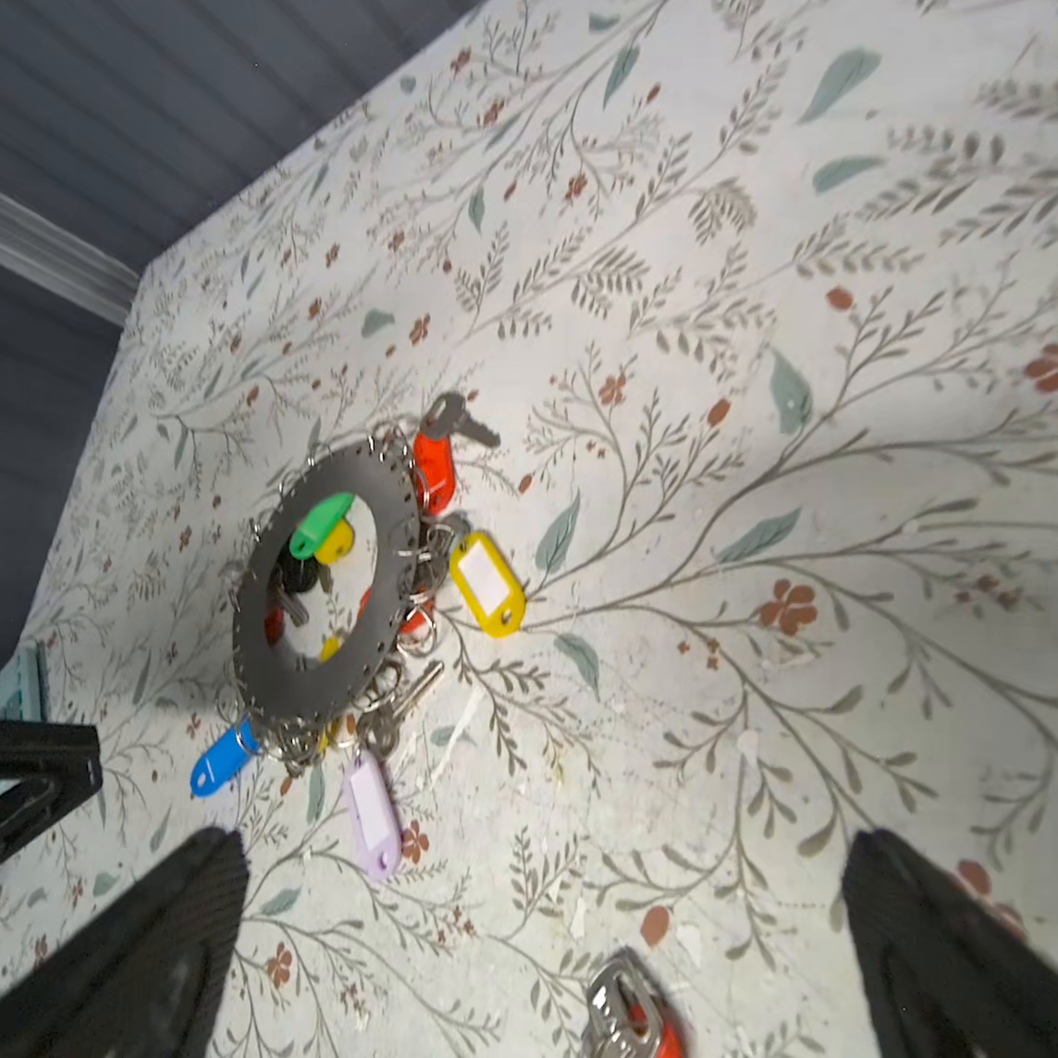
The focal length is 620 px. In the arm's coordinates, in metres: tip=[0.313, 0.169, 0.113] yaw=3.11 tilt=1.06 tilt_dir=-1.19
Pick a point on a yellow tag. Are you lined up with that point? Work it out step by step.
Yellow tag: pixel (488, 584)
Going straight down, the gripper lands at: (758, 848)
Error right in the picture ≈ -0.095 m
Error up in the picture ≈ 0.089 m
Picture right, in the arm's axes = (cos(yaw), sin(yaw)) = (cos(3.11), sin(3.11)) = (-1.000, 0.032)
Picture up, in the arm's axes = (-sin(yaw), cos(yaw)) = (-0.032, -1.000)
Move = error right × picture right + error up × picture up = -0.095 × (-1.000, 0.032) + 0.089 × (-0.032, -1.000) = (0.092, -0.092) m
Goal = tip + move = (0.313, 0.169) + (0.092, -0.092) = (0.405, 0.077) m
Distance to move = √(0.092² + (-0.092)²) = 0.130 m
Lined up (within 0.02 m)? 0.130 ≥ 0.02, so no
